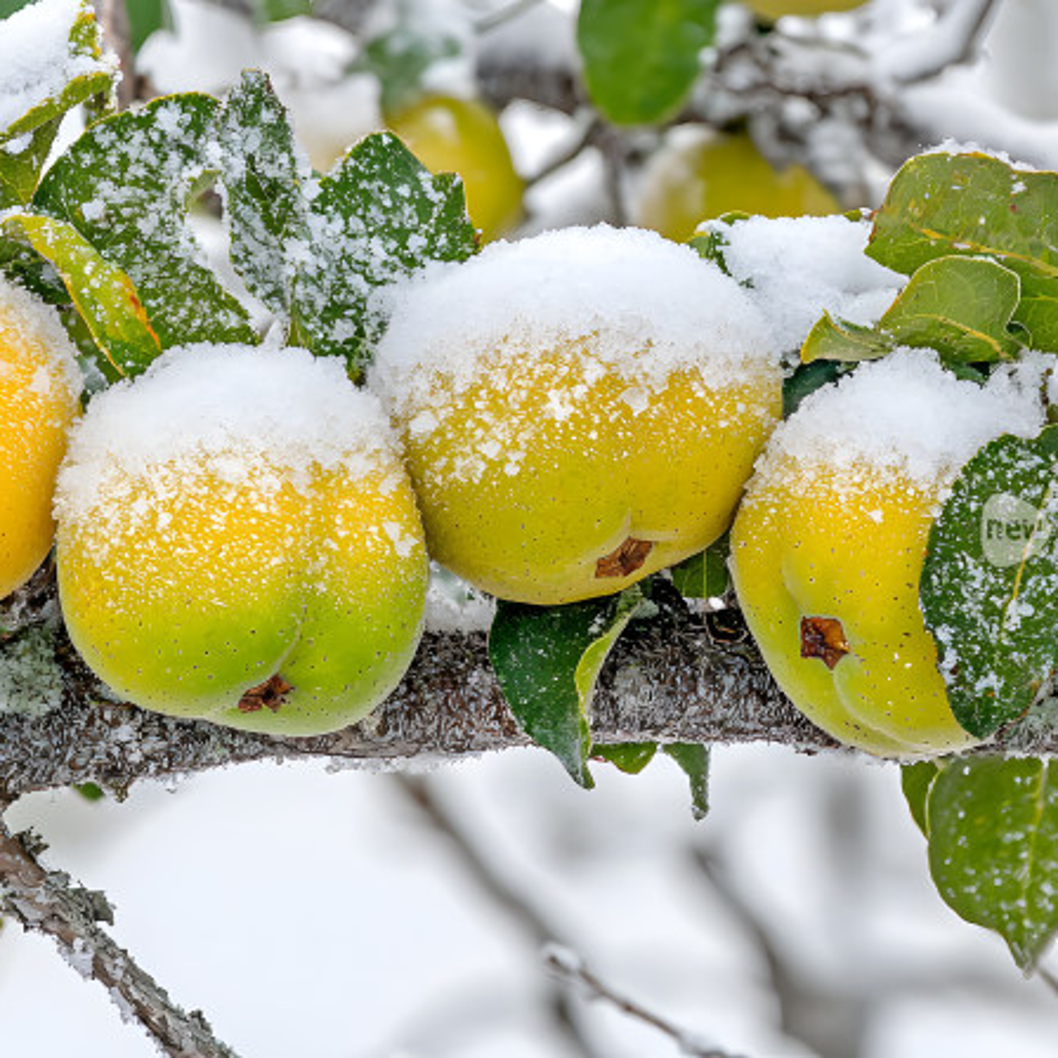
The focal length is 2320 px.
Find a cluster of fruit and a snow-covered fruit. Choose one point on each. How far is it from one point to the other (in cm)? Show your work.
Cluster of fruit: at (494, 475), depth ≈ 38.4 cm
Snow-covered fruit: at (575, 407), depth ≈ 38.3 cm
Gap in the image plane ≈ 1.7 cm
Depth gap = 38.4 − 38.3 = 0.1 cm
Distance = √(gap in the image plane² + depth gap²) = √(1.7² + 0.1²) = 1.7 cm
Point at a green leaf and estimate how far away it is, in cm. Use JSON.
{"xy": [1026, 249], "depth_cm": 38.5}
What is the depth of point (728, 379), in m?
0.393
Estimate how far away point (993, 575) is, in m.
0.366
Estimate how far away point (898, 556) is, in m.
0.381
